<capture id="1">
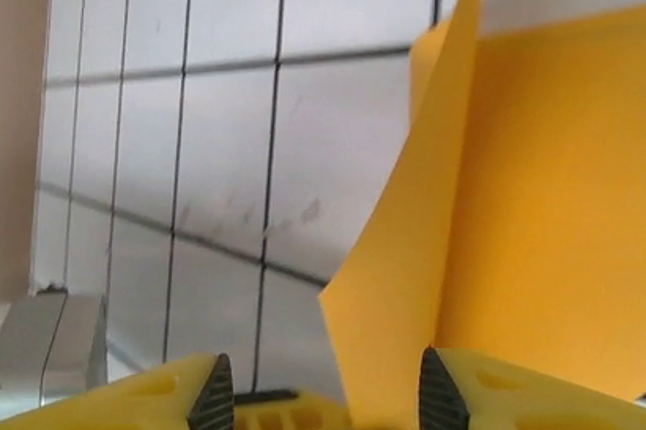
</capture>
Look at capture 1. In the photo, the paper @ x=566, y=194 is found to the right of the gripper.
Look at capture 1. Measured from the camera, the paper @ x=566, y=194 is 0.19 m away.
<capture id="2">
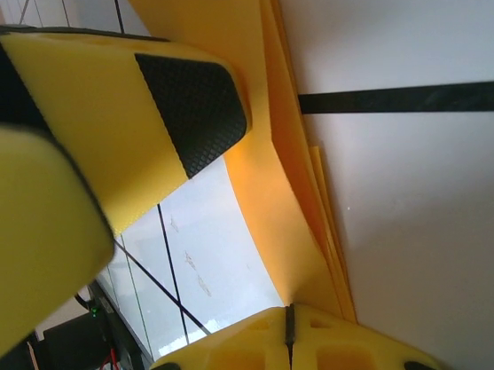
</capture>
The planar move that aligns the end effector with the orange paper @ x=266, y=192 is 0.01 m to the left and 0.03 m up.
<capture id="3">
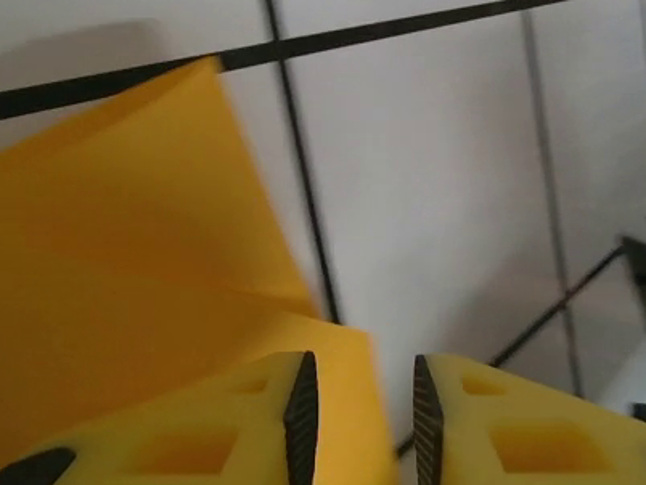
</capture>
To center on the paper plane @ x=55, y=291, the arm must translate left.
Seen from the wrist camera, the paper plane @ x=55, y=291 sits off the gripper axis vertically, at 0.02 m up.
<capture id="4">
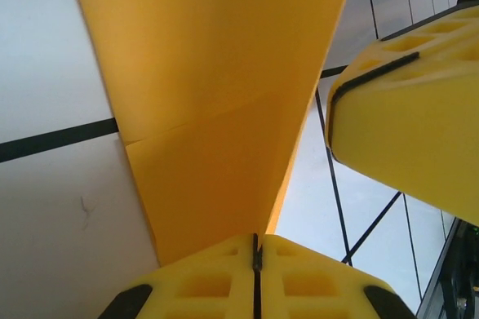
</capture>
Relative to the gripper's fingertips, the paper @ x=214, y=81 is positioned 0.02 m to the left, 0.04 m up and 0.04 m forward.
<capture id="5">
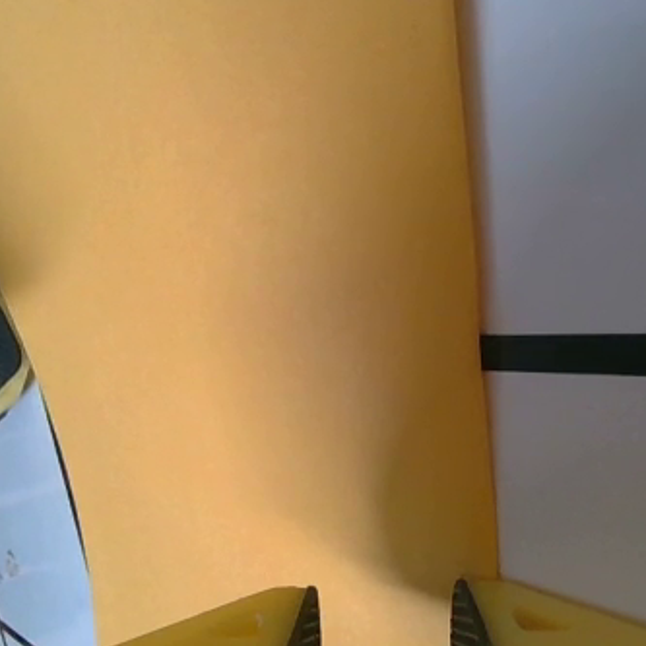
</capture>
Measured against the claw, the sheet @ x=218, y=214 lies left.
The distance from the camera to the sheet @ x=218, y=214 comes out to 0.09 m.
